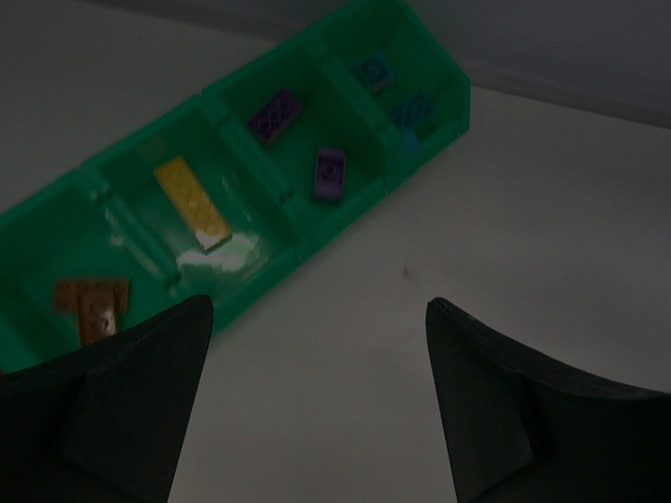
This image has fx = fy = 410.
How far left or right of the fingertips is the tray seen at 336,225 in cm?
0.9 cm right
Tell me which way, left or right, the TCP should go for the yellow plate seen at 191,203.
left
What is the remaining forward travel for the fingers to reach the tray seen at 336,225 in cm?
20.5 cm
